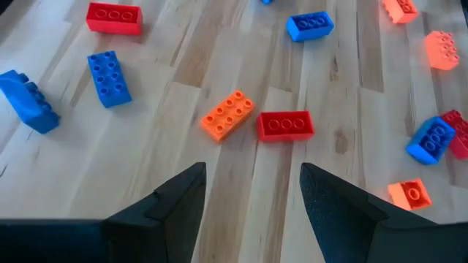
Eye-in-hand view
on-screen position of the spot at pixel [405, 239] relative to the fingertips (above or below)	below
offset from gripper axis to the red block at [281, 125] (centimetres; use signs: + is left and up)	-4.4, -3.2
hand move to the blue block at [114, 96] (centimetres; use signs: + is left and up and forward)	+14.9, +0.4, +16.9
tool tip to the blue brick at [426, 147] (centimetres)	30.4
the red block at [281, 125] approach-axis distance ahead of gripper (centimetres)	17.2
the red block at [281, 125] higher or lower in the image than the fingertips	higher
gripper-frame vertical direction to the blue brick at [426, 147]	down
